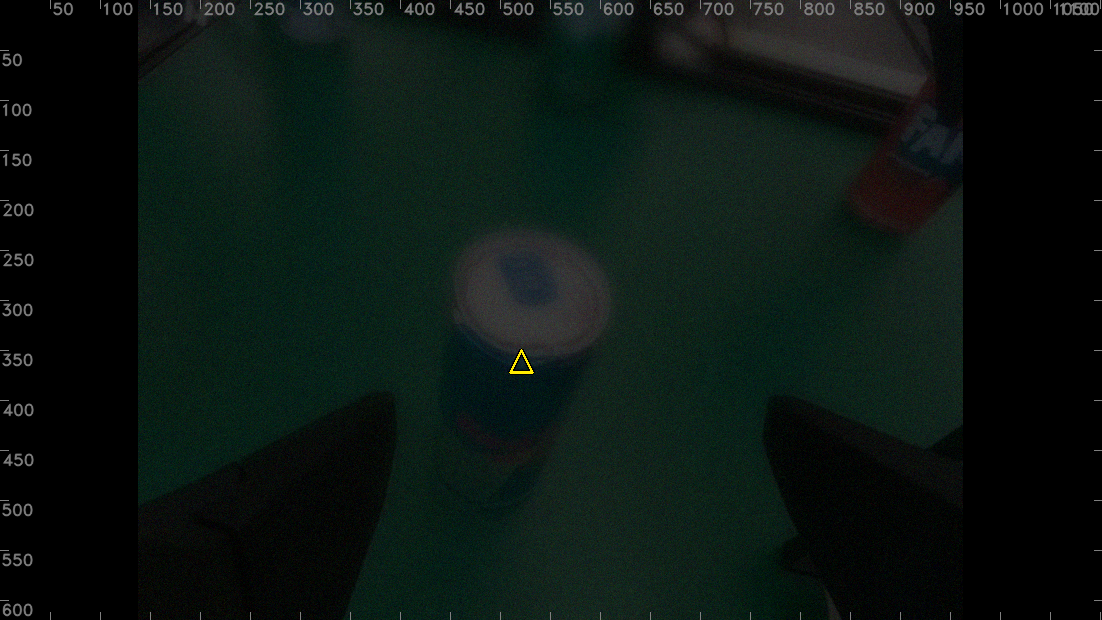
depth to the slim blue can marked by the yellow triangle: 17.1 centimeters
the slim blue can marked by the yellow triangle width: 4.8 centimeters
